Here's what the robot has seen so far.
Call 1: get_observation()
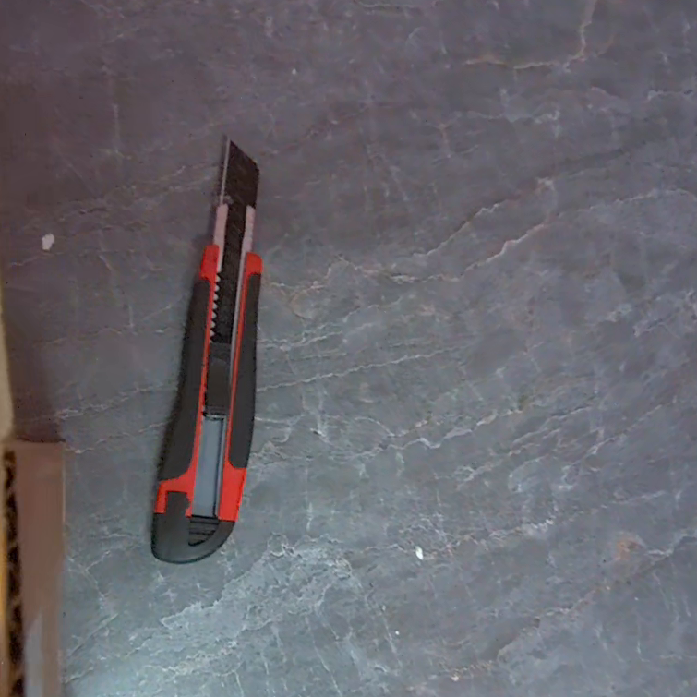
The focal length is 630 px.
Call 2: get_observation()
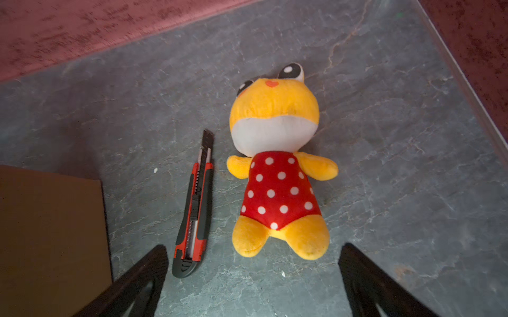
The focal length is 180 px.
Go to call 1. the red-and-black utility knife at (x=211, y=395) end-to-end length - 18.5 cm
